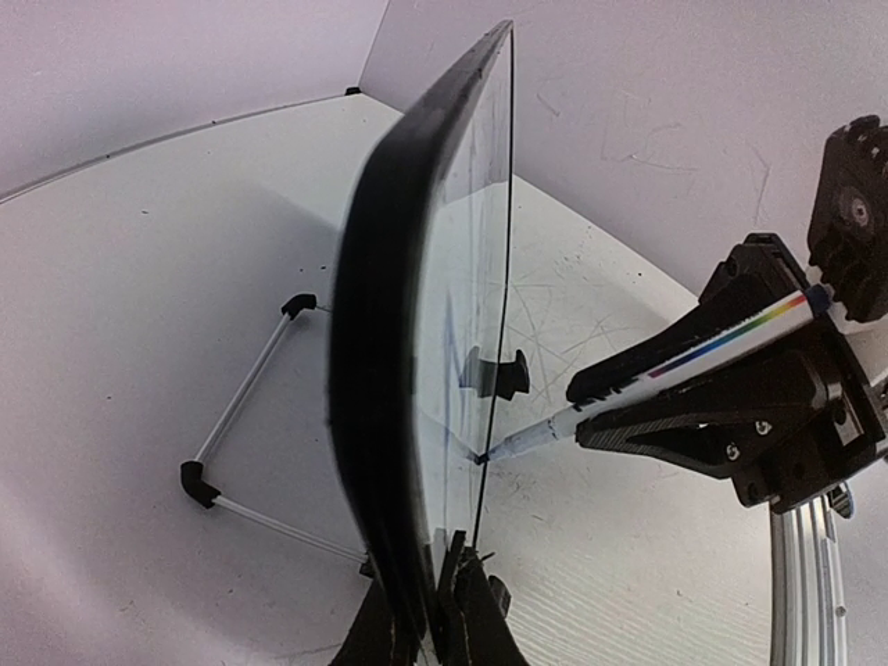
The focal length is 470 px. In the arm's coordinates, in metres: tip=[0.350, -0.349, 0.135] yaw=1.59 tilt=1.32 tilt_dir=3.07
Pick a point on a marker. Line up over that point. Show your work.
Marker: pixel (794, 311)
Spot straight below the gripper: (332, 651)
Offset right in the image: about 0.095 m
Offset up in the image: about 0.054 m
Image right, in the arm's axes = (cos(yaw), sin(yaw)) = (cos(1.59), sin(1.59)) = (-0.019, 1.000)
Image up, in the arm's axes = (-sin(yaw), cos(yaw)) = (-1.000, -0.019)
Move = offset right * image right + offset up * image up = 0.095 * (-0.019, 1.000) + 0.054 * (-1.000, -0.019) = (-0.056, 0.094) m
New position = tip + move = (0.350, -0.349) + (-0.056, 0.094) = (0.294, -0.255) m
Distance to move = sqrt((-0.056)^2 + 0.094^2) = 0.109 m
Already lined up (within 0.02 m)? 0.109 >= 0.02, so no
